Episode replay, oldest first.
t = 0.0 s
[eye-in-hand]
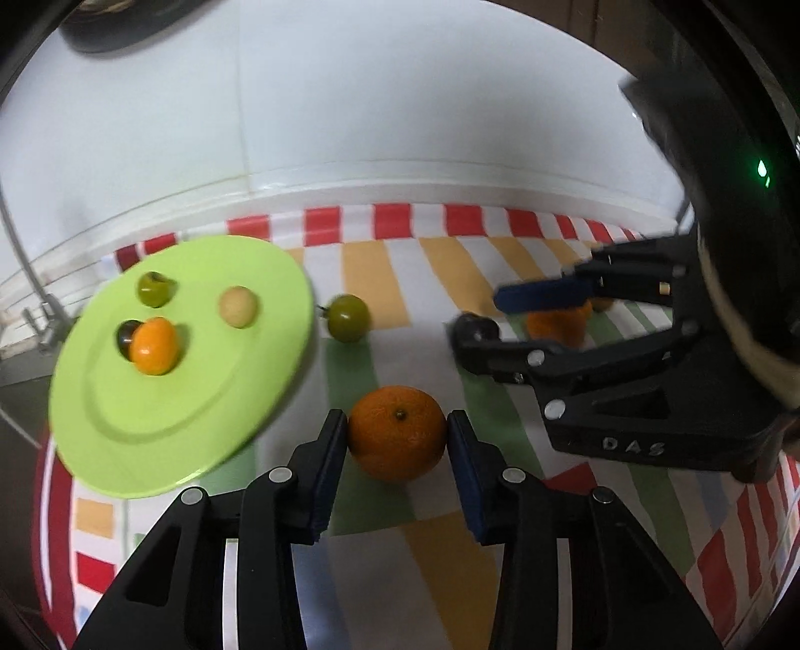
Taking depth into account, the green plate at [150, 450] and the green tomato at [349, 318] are 137 millimeters apart.
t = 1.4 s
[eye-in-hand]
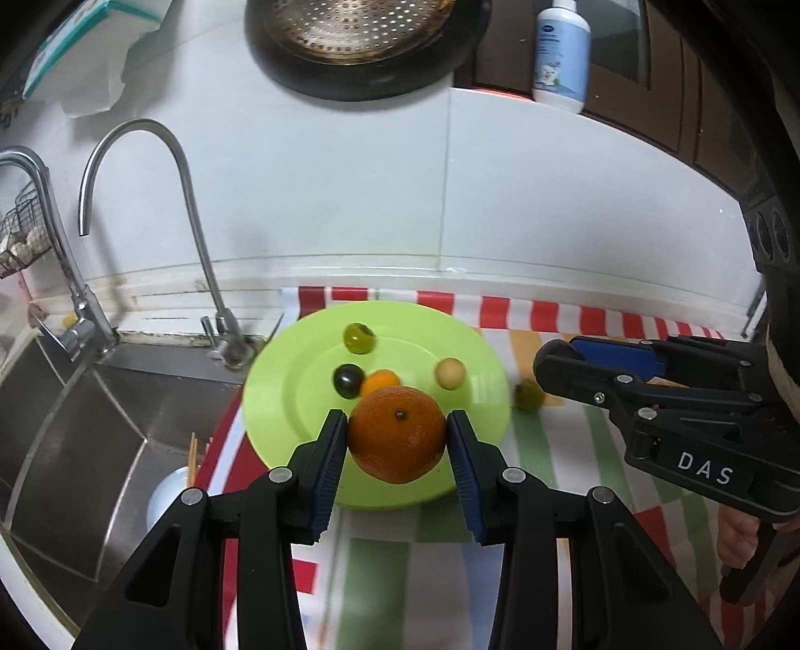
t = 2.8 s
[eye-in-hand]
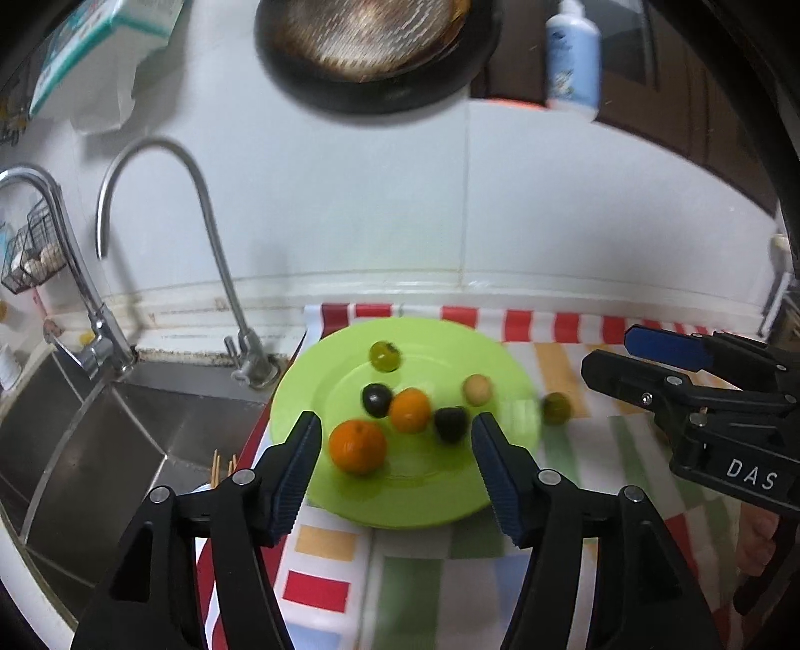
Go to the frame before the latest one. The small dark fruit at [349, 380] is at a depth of 239 millimeters.
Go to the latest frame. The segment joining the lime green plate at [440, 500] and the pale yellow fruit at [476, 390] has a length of 97 millimeters.
